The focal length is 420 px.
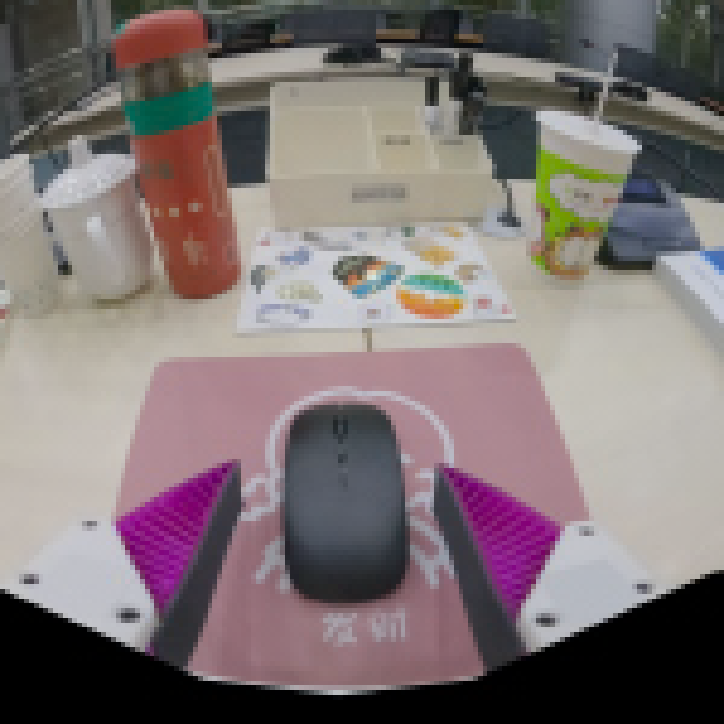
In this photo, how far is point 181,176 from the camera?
9.72 inches

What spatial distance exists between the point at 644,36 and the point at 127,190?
14.114 ft

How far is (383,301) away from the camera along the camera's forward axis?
0.320 meters

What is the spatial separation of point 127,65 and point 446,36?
276.0 cm

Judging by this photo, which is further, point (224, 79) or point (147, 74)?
point (224, 79)

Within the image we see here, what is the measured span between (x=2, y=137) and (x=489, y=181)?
17.937ft

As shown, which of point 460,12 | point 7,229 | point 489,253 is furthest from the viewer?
point 460,12

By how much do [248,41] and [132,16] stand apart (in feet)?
9.548

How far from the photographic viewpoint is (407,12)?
3.554 m

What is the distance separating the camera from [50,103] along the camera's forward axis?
10.418 ft

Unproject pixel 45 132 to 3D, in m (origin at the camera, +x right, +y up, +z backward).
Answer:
(-1.199, 0.831, -1.073)

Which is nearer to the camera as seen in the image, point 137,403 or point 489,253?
point 137,403

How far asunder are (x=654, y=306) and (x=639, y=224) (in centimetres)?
10.4

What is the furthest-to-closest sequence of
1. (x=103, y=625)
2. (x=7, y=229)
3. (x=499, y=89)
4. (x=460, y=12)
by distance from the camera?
1. (x=460, y=12)
2. (x=499, y=89)
3. (x=7, y=229)
4. (x=103, y=625)

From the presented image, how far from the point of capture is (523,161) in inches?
68.24

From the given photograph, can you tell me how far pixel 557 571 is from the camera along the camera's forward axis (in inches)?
3.47

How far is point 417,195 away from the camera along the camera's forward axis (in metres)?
0.380

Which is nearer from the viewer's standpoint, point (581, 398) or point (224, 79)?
point (581, 398)

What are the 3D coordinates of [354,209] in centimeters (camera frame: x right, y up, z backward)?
(-0.6, 14.4, -38.4)

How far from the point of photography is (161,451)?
0.747ft

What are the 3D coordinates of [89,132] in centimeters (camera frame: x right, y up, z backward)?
(-100.2, 81.5, -113.6)

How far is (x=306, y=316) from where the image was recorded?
309mm
